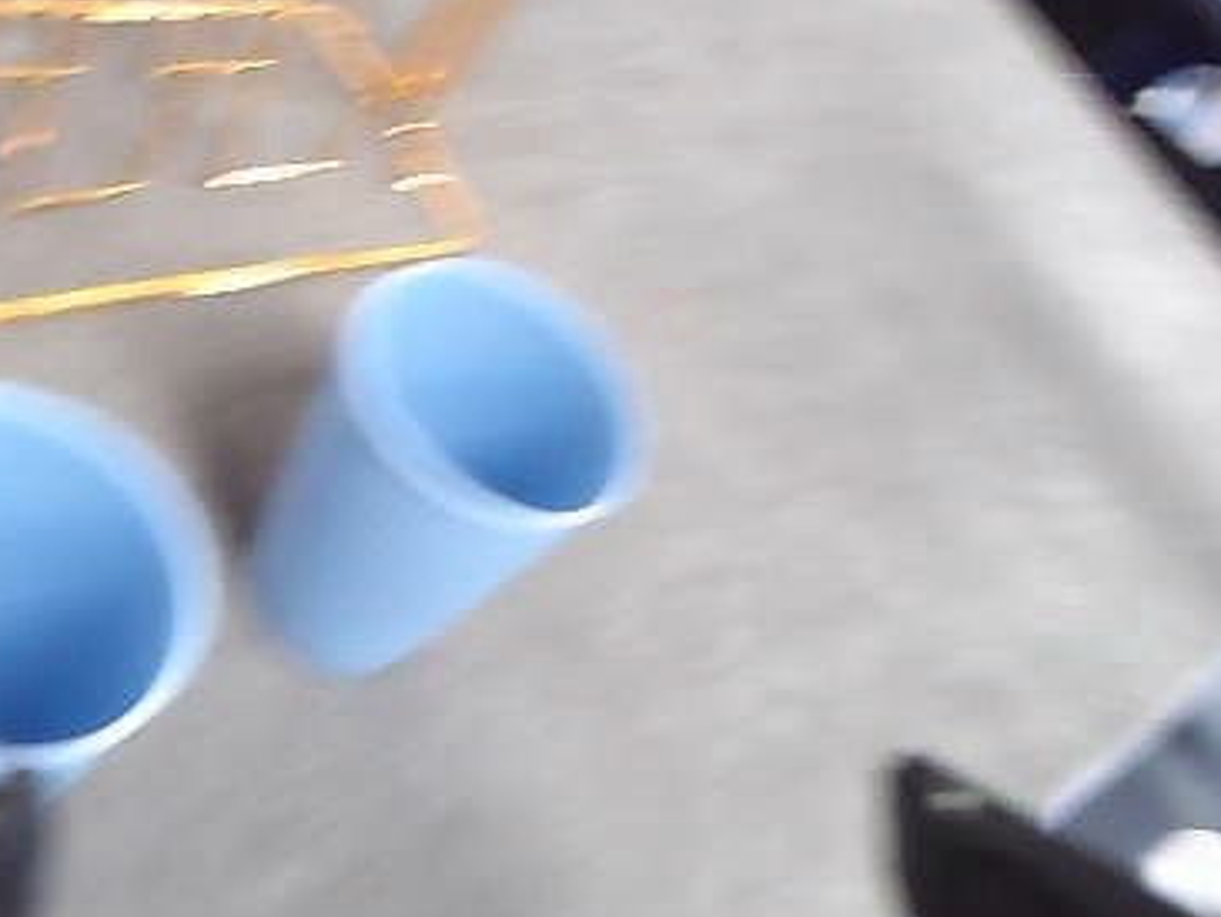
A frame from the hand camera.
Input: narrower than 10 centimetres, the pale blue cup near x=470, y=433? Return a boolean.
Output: true
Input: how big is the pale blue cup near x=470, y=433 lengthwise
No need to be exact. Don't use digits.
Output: twelve centimetres
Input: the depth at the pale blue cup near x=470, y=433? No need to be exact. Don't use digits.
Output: forty-four centimetres
